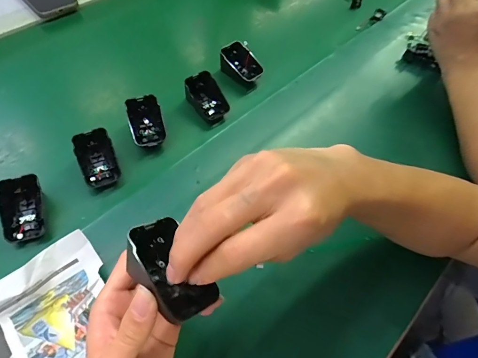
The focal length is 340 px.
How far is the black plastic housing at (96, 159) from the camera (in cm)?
41.5
